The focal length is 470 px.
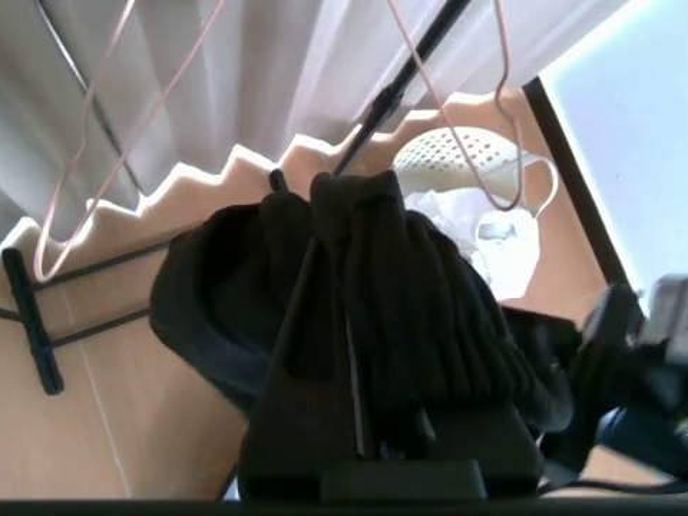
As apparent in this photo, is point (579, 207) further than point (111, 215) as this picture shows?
Yes

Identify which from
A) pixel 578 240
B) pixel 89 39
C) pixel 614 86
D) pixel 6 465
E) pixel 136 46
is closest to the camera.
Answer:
pixel 89 39

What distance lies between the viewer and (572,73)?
1579 mm

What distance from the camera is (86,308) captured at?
1241mm

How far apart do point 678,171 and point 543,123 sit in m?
0.503

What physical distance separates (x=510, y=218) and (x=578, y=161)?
2.089 feet

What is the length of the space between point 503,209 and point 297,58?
0.650m

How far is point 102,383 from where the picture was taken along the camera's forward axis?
1.214 m

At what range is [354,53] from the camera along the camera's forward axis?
1.070 metres

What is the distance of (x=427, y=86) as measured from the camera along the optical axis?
4.400 ft

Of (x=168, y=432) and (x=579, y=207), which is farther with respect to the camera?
(x=579, y=207)

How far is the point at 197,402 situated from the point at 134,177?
618 millimetres

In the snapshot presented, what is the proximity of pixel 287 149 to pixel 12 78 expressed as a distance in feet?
2.790

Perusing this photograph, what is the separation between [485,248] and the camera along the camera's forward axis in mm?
1190

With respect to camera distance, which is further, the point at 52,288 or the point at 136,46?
the point at 52,288

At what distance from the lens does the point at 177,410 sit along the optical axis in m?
1.246

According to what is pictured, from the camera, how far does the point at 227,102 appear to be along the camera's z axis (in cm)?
105.2

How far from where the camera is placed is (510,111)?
1.747 metres

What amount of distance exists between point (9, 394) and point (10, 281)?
28.9cm

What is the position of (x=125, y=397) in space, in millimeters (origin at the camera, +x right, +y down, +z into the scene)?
(-580, 370, 1221)

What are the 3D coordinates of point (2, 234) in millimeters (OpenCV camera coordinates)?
(-881, -61, 1170)

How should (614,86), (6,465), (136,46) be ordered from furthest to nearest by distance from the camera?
(614,86), (6,465), (136,46)

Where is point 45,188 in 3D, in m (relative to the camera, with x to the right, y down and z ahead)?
(-0.670, -0.156, 1.023)
